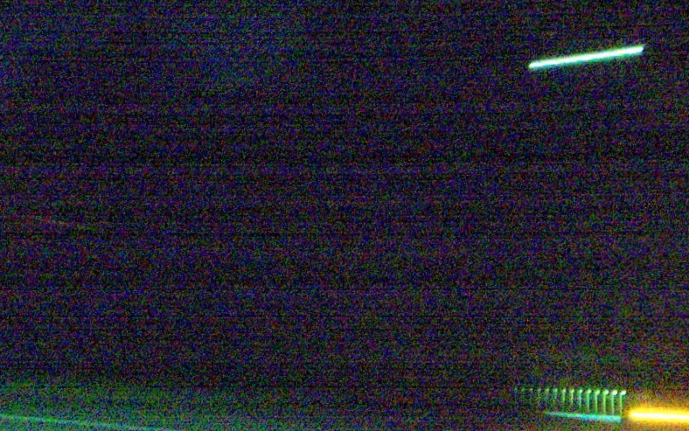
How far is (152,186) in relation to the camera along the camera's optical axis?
2775 cm

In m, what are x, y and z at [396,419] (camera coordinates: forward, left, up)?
(12.19, -0.72, -2.78)

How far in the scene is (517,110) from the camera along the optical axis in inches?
741

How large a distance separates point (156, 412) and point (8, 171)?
16635 millimetres

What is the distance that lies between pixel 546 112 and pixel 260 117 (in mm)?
7375

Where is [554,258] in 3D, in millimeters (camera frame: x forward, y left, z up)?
(17010, -3948, -816)

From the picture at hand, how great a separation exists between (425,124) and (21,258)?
1344 cm

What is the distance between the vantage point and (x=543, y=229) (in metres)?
17.2

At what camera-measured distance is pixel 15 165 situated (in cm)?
2662

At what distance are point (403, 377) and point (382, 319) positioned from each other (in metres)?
3.18

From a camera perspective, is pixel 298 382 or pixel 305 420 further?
pixel 298 382

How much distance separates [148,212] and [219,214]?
21.4 ft

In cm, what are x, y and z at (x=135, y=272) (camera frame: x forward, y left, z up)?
(2281, 569, -146)

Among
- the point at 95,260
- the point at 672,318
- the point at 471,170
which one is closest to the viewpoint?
the point at 672,318

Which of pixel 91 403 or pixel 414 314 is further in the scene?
pixel 414 314

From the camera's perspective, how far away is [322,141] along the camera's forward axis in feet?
66.1

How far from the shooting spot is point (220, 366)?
14.5 metres

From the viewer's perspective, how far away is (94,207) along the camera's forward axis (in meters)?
25.4

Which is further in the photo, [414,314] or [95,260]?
[95,260]

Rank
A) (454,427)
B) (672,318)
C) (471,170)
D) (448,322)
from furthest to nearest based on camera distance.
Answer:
(471,170) > (448,322) > (454,427) > (672,318)

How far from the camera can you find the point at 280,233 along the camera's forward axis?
64.2ft

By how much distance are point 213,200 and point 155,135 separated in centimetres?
576

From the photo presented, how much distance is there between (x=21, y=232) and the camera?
1001 inches
